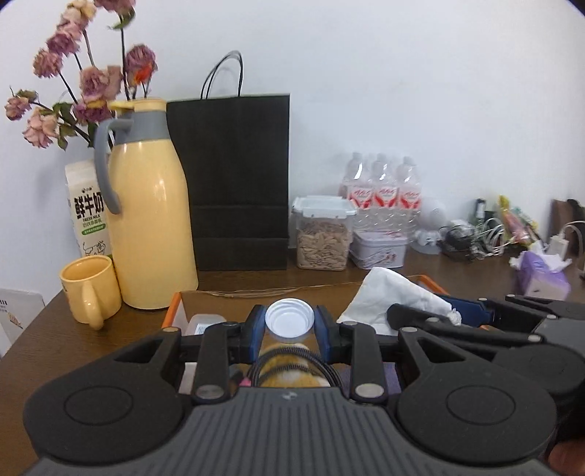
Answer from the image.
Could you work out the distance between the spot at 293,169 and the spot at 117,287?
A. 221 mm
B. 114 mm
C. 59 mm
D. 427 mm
D
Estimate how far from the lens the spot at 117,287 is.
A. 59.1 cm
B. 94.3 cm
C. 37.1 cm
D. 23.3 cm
C
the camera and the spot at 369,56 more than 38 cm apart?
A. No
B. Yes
B
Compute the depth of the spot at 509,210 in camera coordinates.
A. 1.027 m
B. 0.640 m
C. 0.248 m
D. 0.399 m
B
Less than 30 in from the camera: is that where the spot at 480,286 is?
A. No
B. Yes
B
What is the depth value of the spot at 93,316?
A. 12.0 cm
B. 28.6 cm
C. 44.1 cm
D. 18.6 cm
B
